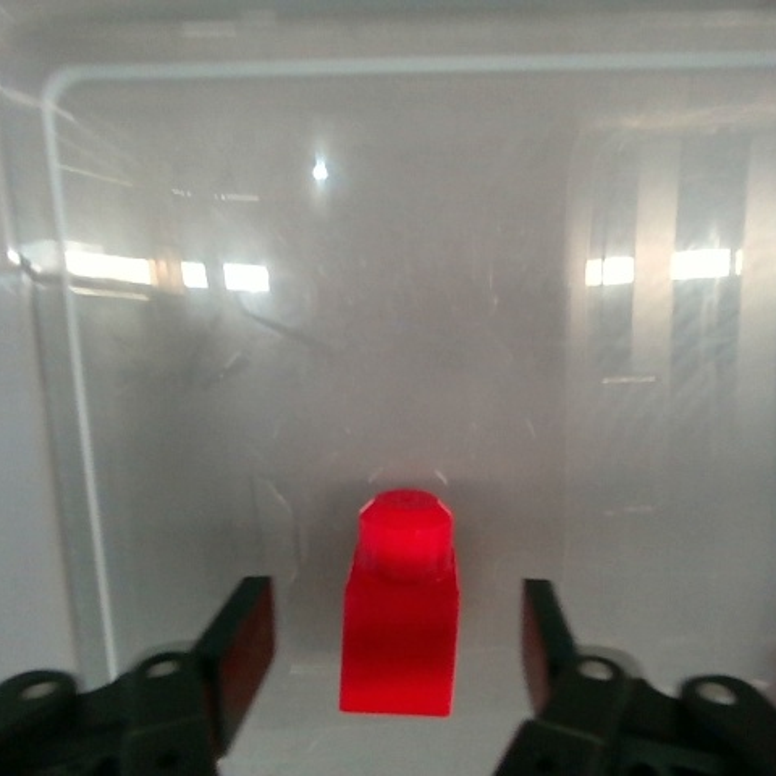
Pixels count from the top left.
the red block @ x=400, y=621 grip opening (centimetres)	3.0
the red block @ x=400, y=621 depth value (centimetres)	15.9
